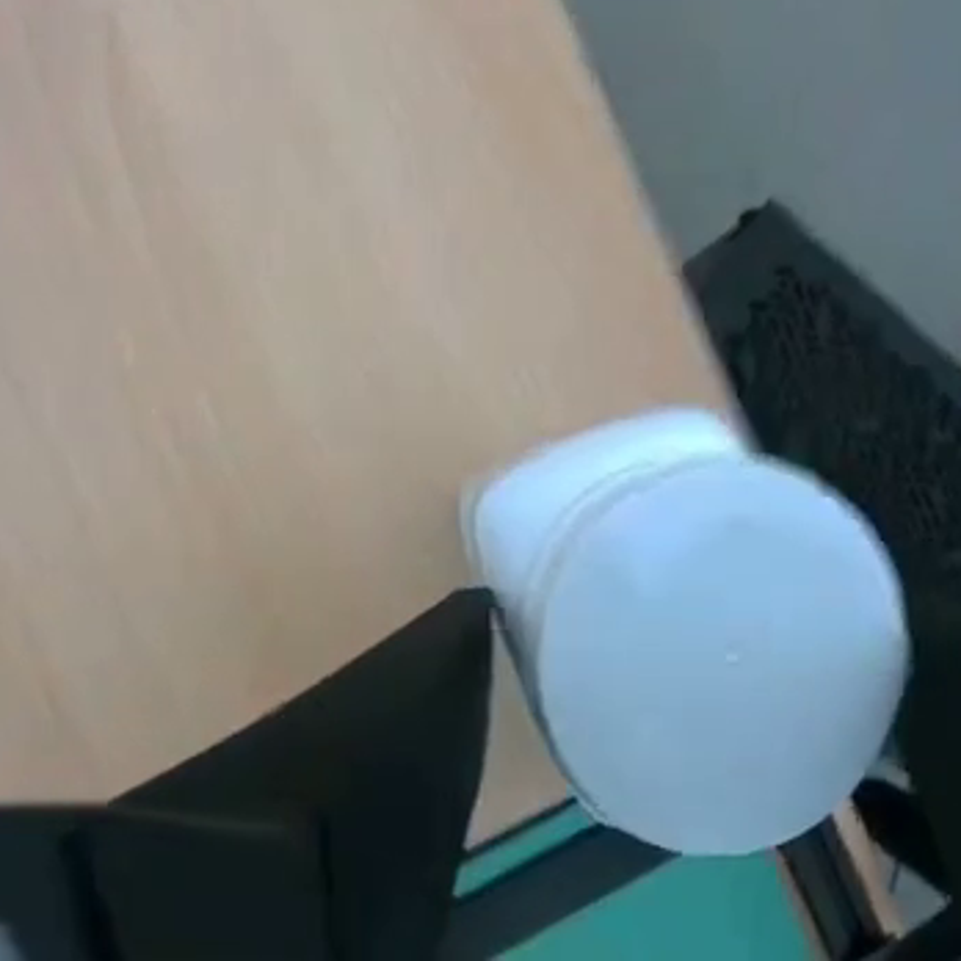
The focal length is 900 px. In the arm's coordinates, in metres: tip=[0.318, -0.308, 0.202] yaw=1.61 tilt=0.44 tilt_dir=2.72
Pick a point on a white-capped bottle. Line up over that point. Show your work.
White-capped bottle: pixel (691, 631)
Going straight down, the gripper lands at: (682, 623)
Offset right in the image ≈ -0.004 m
Offset up in the image ≈ 0.001 m
Image right, in the arm's axes = (cos(yaw), sin(yaw)) = (cos(1.61), sin(1.61)) = (-0.039, 0.999)
Image up, in the arm's axes = (-sin(yaw), cos(yaw)) = (-0.999, -0.039)
Move = offset right × image right + offset up × image up = -0.004 × (-0.039, 0.999) + 0.001 × (-0.999, -0.039) = (-0.001, -0.004) m
Target = tip + move = (0.318, -0.308) + (-0.001, -0.004) = (0.317, -0.312) m
Length of the move = √((-0.001)² + (-0.004)²) = 0.004 m
Lined up already (within 0.02 m)? 0.004 < 0.02, so yes
